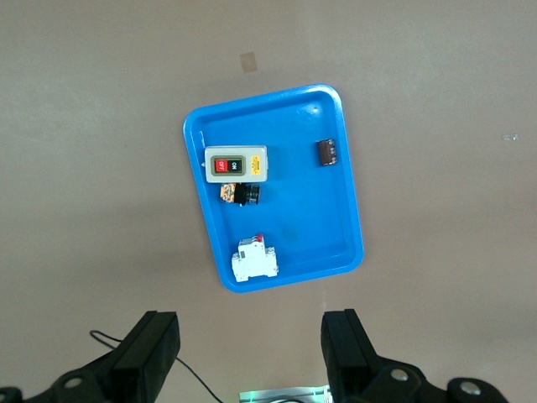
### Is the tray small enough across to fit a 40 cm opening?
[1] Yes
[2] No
1

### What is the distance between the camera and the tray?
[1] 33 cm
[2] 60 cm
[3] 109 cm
2

